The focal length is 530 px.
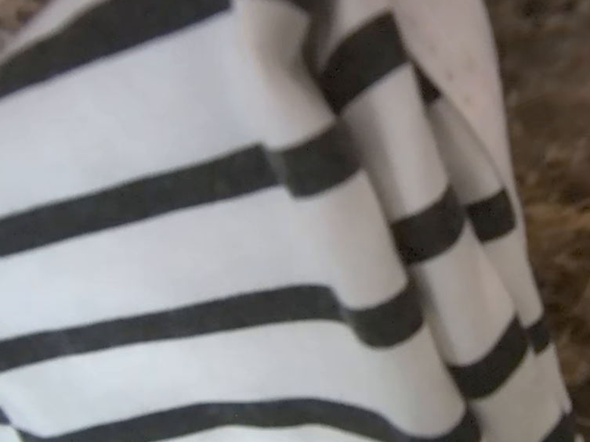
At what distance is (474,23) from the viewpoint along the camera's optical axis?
6.4 cm

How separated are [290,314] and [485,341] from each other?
27 millimetres

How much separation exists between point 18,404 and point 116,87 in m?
0.064

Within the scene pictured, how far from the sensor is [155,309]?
0.088m

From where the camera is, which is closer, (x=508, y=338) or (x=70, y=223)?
(x=508, y=338)

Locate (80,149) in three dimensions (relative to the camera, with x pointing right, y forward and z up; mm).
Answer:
(-27, 84, 8)

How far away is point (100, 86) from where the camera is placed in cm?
7.8

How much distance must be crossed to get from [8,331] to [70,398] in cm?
1.5

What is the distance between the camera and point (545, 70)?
0.213ft

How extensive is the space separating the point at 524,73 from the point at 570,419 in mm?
48

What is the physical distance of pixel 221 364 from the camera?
86mm

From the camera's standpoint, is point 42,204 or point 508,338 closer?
point 508,338

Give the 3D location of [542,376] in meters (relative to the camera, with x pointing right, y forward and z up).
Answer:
(0.035, 0.068, -0.021)

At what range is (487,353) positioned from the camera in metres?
0.065

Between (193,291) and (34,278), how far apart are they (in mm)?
30

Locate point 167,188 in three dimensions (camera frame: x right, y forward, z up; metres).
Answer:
(-0.015, 0.078, 0.004)

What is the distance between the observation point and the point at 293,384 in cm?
8.0

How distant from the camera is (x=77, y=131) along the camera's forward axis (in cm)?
8.3

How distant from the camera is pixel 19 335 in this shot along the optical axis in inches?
4.12

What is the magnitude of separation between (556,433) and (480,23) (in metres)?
0.053
